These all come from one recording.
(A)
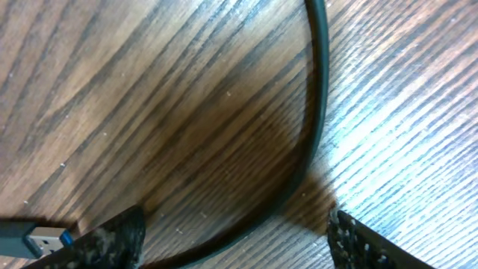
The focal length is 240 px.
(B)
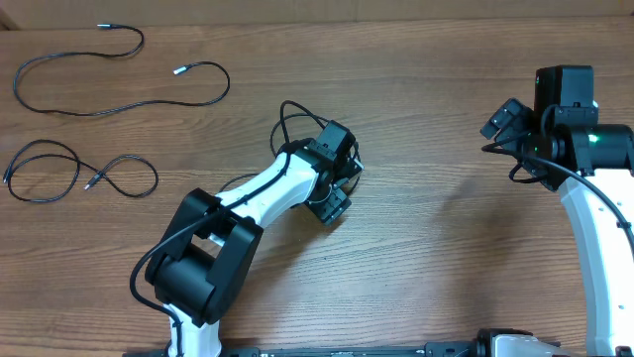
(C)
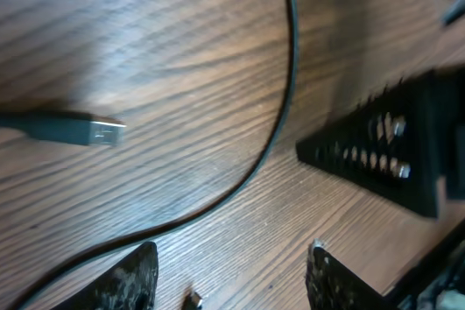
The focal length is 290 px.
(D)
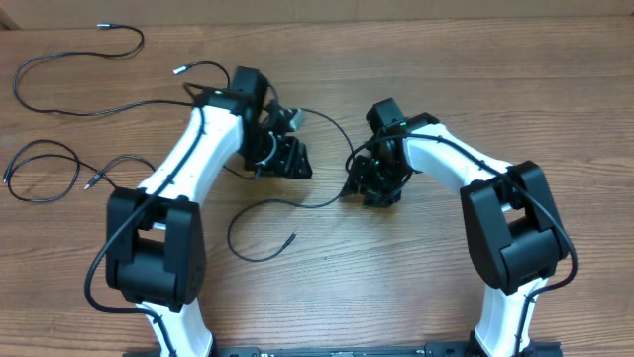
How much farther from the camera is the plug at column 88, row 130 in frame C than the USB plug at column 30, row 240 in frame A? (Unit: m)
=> 0.038 m
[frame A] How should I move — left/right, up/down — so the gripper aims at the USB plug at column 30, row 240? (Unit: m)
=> left 0.081 m / down 0.007 m
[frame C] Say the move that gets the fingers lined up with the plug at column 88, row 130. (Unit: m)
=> left 0.068 m / up 0.026 m
